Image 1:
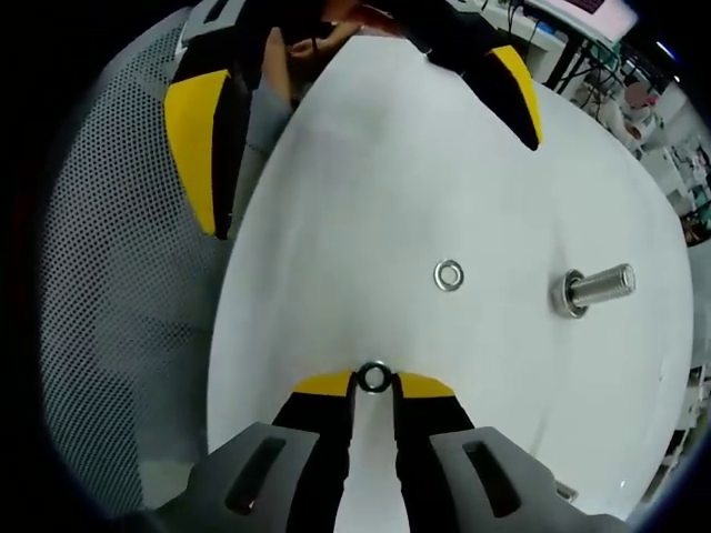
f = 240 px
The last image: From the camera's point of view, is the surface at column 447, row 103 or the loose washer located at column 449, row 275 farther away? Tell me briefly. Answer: the surface at column 447, row 103
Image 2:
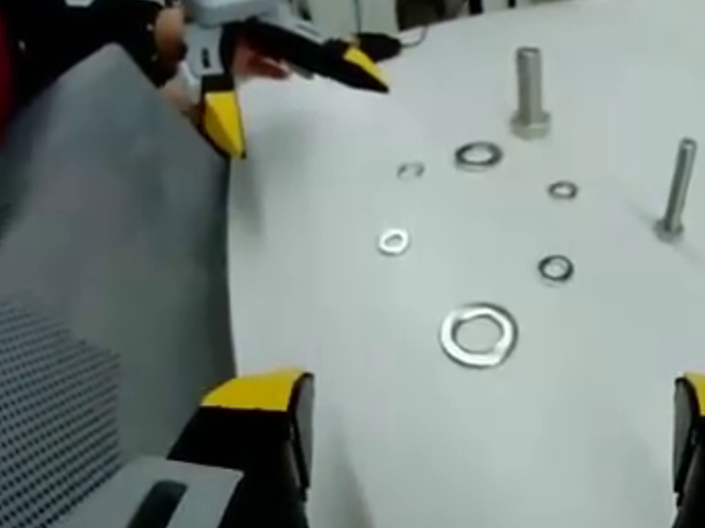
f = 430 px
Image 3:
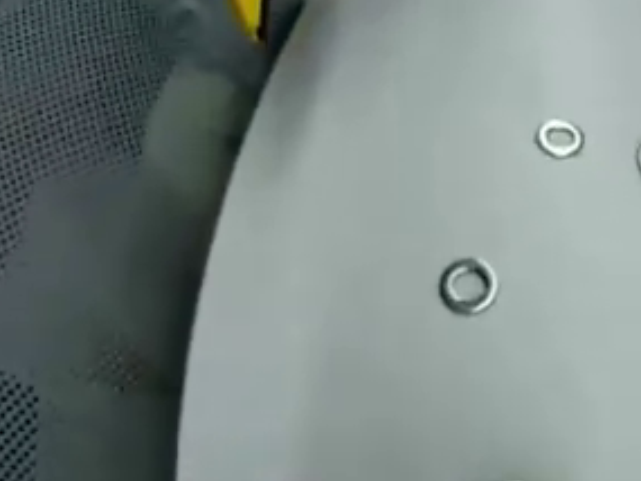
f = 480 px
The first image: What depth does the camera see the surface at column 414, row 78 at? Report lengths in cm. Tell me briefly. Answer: Around 18.9 cm.
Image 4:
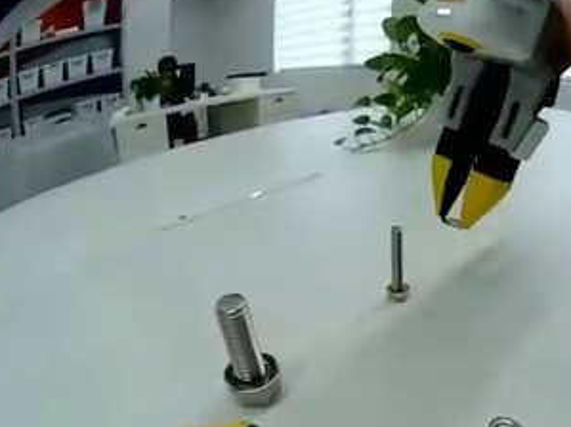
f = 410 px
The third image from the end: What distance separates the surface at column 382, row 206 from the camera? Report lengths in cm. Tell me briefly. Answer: Roughly 28.1 cm.
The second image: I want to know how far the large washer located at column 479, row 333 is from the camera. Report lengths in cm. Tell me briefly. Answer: Around 19.1 cm.
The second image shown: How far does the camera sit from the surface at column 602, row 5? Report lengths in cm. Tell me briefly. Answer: Somewhere near 53.1 cm.
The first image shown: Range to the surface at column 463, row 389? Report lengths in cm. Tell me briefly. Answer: Looks like 11.8 cm.
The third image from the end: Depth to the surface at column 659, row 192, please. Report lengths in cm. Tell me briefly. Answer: That's 21.4 cm.
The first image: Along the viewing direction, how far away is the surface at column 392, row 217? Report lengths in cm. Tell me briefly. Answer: Around 14.4 cm.
